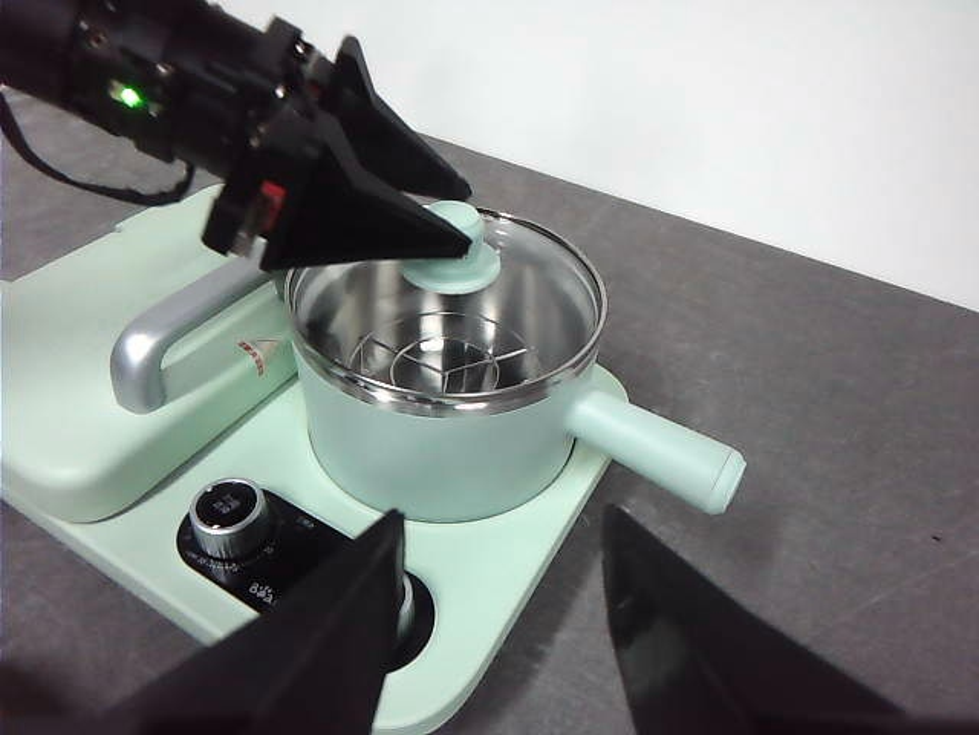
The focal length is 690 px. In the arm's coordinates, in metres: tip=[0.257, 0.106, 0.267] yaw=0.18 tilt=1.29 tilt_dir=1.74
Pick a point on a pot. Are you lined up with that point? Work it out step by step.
Pot: at (500, 409)
Going straight down, the gripper lands: below the image
Offset right in the image ≈ 0.003 m
Offset up in the image ≈ 0.146 m
Image right, in the arm's axes = (cos(yaw), sin(yaw)) = (cos(0.18), sin(0.18)) = (0.984, 0.179)
Image up, in the arm's axes = (-sin(yaw), cos(yaw)) = (-0.179, 0.984)
Move = offset right × image right + offset up × image up = 0.003 × (0.984, 0.179) + 0.146 × (-0.179, 0.984) = (-0.023, 0.144) m
Target = tip + move = (0.257, 0.106) + (-0.023, 0.144) = (0.234, 0.250) m
Length of the move = √((-0.023)² + 0.144²) = 0.146 m
Lined up (within 0.02 m)? 0.146 ≥ 0.02, so no
